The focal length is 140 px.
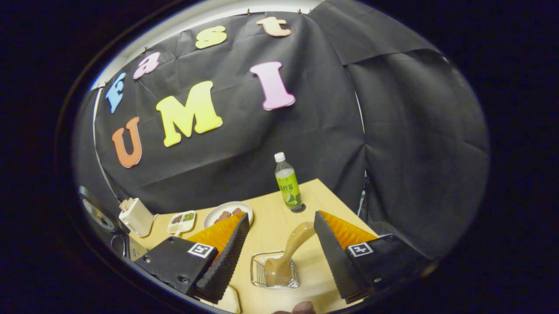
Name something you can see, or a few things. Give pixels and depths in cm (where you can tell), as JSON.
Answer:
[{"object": "wooden spoon", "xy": [286, 257]}, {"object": "wire chopstick holder", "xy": [274, 271]}, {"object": "table", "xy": [314, 200], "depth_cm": 45.7}]

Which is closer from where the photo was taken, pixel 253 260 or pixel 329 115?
pixel 253 260

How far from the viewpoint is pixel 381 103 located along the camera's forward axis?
52.7 centimetres

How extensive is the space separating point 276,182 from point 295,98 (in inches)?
20.06

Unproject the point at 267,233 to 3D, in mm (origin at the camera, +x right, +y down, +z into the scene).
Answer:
(-37, 247, 360)

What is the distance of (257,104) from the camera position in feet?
2.041

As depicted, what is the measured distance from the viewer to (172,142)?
0.561 metres

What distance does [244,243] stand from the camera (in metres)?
0.334

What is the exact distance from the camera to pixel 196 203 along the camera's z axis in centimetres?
65.6

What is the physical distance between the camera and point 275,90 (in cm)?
61.9

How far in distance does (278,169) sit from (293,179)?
0.056 metres

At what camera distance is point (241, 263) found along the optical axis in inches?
10.19

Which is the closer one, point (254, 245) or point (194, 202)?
point (254, 245)

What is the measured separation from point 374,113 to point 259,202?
761 millimetres

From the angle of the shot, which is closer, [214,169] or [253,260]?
[253,260]

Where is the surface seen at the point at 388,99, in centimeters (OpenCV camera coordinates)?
(54.0, -34.5, 47.7)

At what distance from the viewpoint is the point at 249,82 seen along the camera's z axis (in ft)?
1.931

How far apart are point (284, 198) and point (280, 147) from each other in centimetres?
33.2
